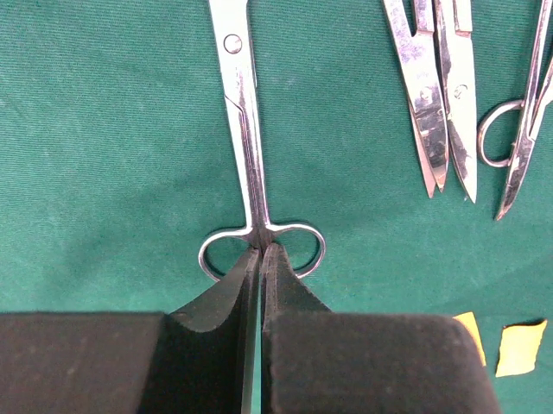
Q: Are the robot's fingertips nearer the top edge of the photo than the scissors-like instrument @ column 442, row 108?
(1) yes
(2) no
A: (2) no
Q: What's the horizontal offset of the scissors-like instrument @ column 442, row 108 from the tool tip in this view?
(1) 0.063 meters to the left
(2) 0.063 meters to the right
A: (2) 0.063 meters to the right
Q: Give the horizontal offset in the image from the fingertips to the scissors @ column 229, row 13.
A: 0.007 meters to the left.
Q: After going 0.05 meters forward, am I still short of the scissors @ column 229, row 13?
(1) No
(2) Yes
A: (1) No
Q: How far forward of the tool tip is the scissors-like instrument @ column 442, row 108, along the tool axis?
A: 0.019 meters.
